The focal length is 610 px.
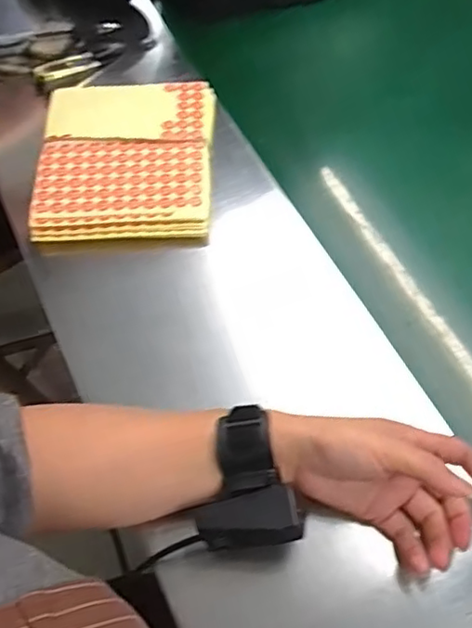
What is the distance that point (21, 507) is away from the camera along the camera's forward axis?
40.5 centimetres

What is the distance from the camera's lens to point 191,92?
0.64m

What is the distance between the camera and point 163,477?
411 millimetres

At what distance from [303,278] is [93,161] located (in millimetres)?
234

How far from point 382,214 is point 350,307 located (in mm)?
725

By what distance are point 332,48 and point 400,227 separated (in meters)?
0.45

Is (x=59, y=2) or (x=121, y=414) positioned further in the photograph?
(x=59, y=2)

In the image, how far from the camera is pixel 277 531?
1.237 ft

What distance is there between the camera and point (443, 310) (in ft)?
4.18

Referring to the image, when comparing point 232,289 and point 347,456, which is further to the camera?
point 232,289

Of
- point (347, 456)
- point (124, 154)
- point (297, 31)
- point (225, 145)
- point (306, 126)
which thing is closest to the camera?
point (347, 456)

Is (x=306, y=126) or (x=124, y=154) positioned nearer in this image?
(x=124, y=154)

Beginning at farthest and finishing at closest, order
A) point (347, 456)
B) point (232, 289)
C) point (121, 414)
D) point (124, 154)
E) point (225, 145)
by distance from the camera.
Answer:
point (225, 145)
point (124, 154)
point (232, 289)
point (121, 414)
point (347, 456)

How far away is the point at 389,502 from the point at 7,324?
1173 mm

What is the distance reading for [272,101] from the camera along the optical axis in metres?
0.93

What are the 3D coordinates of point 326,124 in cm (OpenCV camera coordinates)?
(15.0, -30.5, 99.0)

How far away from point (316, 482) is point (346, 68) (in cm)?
68.7

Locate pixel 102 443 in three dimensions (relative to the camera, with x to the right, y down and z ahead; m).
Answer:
(-0.088, 0.088, 0.409)

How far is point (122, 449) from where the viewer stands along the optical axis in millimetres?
410

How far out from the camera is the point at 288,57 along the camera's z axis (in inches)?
33.51

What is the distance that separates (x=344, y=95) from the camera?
0.94 m

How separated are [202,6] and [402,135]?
1.396 feet

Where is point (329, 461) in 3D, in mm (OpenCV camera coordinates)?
(63, 99, 393)
